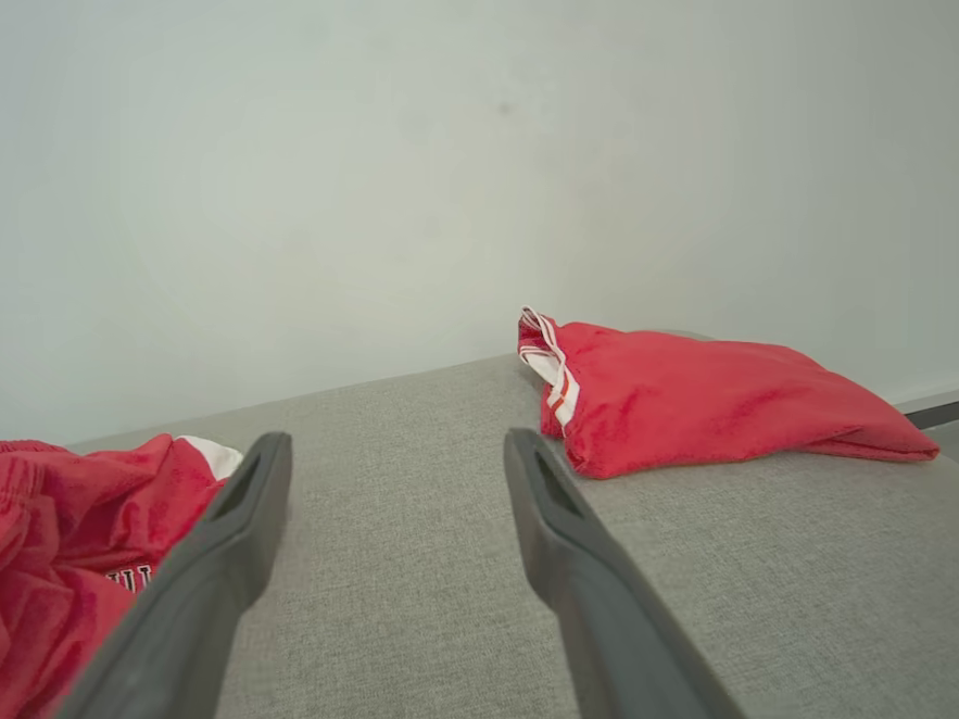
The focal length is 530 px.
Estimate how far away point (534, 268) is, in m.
0.619
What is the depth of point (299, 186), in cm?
55.2
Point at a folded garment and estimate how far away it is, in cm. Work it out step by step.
Location: (696, 396)
Opposite edges: (543, 390), (938, 450)
Size in pixels = √((938 − 543)² + (450 − 390)²) = 400 px
Actual size ≈ 21.4 cm
Distance from the camera = focal length × actual size / size in pixels = 530 × 21.4 / 400 = 28.4 cm
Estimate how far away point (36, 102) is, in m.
0.491
